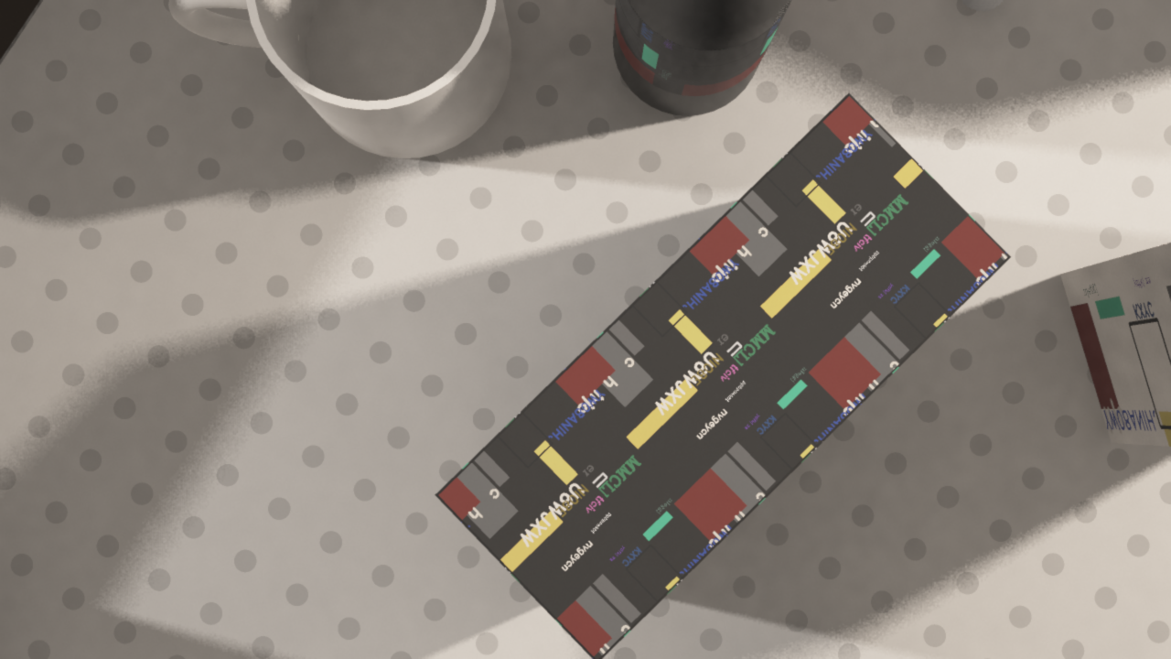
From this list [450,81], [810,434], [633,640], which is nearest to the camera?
[810,434]

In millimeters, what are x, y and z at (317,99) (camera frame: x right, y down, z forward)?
(-90, -78, 527)

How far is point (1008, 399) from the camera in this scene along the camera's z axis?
620 mm

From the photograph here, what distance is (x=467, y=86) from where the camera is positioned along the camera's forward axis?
548 millimetres

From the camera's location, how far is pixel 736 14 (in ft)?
1.573

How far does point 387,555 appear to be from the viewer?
617mm

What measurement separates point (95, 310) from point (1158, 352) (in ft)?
1.322

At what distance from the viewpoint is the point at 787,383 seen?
0.422 metres

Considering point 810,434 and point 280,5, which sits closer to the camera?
point 810,434

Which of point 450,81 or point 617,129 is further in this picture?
point 617,129

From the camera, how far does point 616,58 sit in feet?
2.033

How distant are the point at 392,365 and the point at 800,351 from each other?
0.240 metres

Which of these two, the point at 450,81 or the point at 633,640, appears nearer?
the point at 450,81

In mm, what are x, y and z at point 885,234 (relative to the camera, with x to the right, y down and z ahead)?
(81, -26, 424)

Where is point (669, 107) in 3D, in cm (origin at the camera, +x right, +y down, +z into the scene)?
(3.3, -8.7, 61.4)

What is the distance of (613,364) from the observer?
0.422 m

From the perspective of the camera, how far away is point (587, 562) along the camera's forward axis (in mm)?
420

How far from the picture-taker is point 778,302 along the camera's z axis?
42.3 cm

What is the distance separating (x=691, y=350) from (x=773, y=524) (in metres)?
0.213

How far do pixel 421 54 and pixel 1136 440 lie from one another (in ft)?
1.034

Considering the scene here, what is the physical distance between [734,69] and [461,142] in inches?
5.05

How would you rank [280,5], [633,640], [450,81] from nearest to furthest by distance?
[450,81], [280,5], [633,640]

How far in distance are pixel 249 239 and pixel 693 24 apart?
0.740 feet
